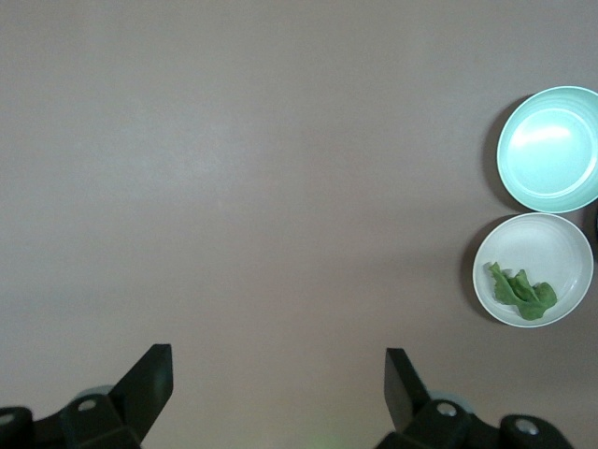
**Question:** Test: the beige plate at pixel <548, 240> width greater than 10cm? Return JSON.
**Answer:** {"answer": true}

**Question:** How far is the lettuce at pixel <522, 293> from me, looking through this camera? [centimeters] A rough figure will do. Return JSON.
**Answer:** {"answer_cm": 60}

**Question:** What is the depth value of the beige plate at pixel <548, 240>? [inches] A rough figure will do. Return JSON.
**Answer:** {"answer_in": 24}

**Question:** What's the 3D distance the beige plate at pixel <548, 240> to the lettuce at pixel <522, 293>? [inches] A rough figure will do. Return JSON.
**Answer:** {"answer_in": 4}

